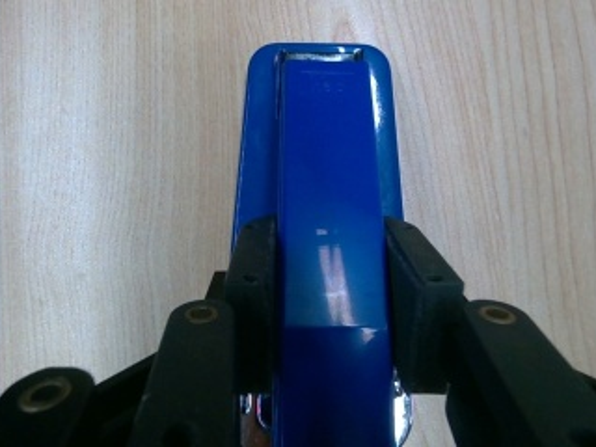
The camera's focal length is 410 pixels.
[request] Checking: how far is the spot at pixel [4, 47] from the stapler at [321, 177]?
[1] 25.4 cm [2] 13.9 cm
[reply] [2] 13.9 cm
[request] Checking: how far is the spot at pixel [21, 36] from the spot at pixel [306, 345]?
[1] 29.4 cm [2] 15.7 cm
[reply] [2] 15.7 cm
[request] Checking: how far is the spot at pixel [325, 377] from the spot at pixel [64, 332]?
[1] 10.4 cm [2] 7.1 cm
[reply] [1] 10.4 cm
